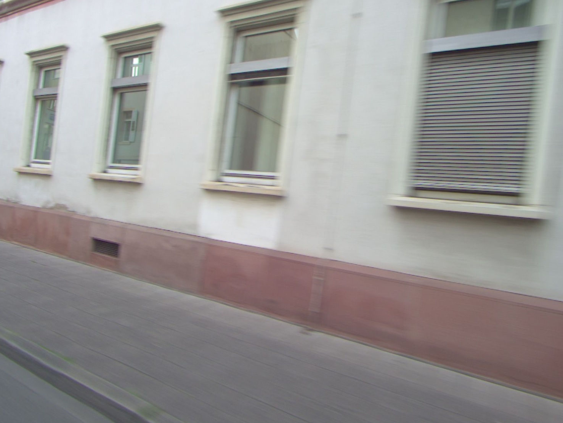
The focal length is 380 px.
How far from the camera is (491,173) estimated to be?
13.2 ft

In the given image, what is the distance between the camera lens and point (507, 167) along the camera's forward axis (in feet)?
12.9

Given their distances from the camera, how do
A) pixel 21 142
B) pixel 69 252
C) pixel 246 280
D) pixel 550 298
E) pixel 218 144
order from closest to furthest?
1. pixel 550 298
2. pixel 246 280
3. pixel 218 144
4. pixel 69 252
5. pixel 21 142

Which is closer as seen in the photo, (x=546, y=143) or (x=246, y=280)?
(x=546, y=143)

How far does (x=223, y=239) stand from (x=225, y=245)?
0.45ft

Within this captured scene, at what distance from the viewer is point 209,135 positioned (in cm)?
600

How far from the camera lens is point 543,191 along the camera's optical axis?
3.70 meters

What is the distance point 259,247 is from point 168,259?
1762 mm

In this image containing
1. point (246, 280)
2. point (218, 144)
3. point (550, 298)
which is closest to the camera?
point (550, 298)

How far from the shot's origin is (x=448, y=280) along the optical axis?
406 cm

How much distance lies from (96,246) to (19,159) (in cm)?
364

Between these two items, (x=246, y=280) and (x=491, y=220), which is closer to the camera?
(x=491, y=220)

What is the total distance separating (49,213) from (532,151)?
8.69m

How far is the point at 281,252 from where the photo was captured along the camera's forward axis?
16.8ft

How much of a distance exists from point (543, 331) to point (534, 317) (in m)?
0.14

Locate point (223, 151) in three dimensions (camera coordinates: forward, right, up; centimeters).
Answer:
(602, -93, 91)

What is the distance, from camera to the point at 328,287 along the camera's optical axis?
468cm

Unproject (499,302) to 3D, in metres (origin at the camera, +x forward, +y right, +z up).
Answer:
(3.73, 2.19, -0.89)

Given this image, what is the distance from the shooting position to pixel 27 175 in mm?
8835

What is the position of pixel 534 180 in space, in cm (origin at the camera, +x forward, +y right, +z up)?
(377, 255, 30)

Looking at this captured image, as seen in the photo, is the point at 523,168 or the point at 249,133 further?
the point at 249,133

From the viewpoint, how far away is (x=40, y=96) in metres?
8.99

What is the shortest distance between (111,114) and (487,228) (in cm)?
694
